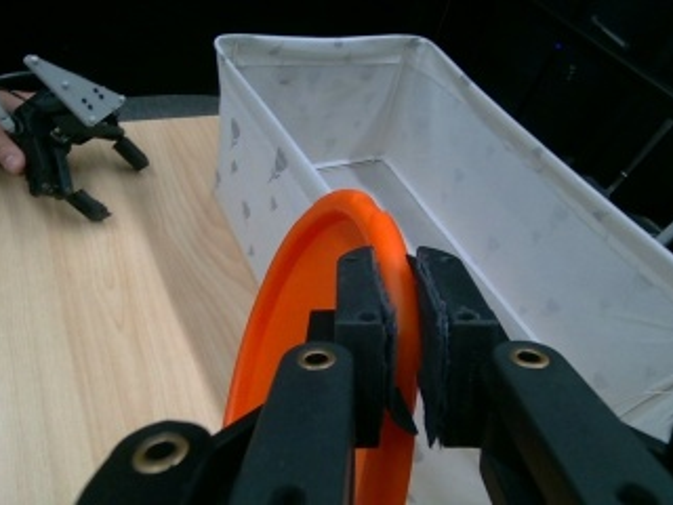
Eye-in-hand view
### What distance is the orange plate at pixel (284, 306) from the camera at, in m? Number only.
0.223

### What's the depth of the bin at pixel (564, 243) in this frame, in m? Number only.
0.470

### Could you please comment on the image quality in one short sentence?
The image is slightly soft and grainy, with a dark background, but the main objects are clear.

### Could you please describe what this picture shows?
A black gripper is at the rim of a round orange object beside a white fabric bin on a light wooden table, with another black gripper and part of a person's hand at the left.

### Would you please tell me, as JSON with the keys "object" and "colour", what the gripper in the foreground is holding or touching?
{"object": "round plate-like item", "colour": "orange"}

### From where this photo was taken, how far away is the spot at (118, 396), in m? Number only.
0.393

